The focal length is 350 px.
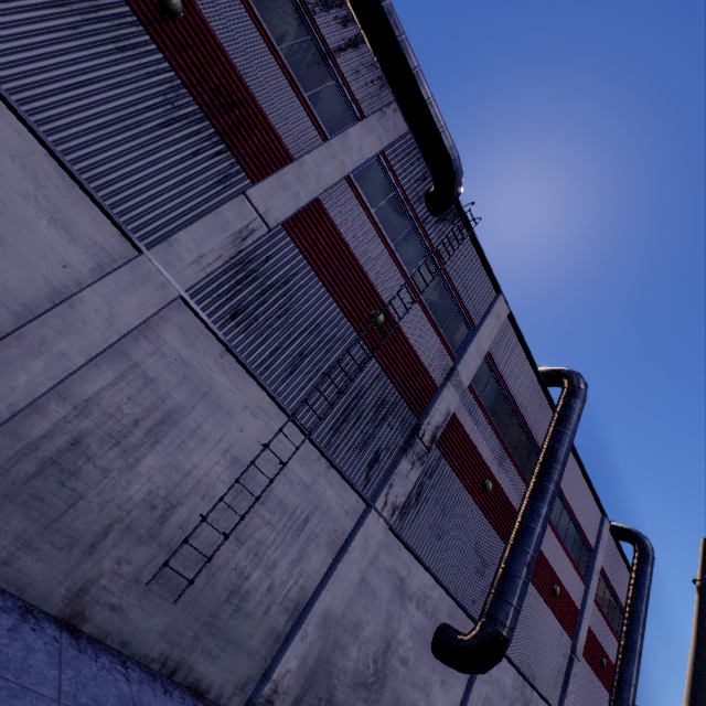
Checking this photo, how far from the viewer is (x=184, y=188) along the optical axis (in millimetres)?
7160

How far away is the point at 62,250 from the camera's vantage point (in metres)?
5.88

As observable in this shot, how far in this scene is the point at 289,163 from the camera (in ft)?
28.0

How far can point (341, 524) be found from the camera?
9.09 metres

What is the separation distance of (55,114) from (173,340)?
4162 mm

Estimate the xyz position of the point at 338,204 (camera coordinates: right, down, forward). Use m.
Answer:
(-0.41, -4.06, 9.65)

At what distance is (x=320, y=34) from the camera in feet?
31.5

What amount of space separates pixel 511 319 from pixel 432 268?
5091 millimetres

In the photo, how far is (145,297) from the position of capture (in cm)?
641

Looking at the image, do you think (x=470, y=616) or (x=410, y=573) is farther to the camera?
(x=470, y=616)

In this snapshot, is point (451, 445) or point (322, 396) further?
point (451, 445)

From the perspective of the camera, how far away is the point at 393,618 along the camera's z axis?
10.0m

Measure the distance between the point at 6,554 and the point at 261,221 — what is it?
23.9 feet

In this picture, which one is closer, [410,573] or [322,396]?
[322,396]

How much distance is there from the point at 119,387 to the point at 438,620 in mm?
11573

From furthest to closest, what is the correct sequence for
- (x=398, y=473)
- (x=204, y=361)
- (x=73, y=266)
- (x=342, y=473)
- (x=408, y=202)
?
(x=408, y=202) > (x=398, y=473) > (x=342, y=473) > (x=204, y=361) > (x=73, y=266)

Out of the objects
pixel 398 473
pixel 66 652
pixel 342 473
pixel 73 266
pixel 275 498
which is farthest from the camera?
pixel 398 473

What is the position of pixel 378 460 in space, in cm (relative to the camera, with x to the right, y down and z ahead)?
(74, 306, 1003)

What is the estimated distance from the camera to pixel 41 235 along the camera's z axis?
5.72 meters

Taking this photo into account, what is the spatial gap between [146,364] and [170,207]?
123 inches

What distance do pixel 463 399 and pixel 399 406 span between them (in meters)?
3.34

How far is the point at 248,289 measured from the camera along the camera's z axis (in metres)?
7.89

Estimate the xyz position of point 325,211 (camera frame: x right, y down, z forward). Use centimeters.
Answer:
(-72, -376, 938)
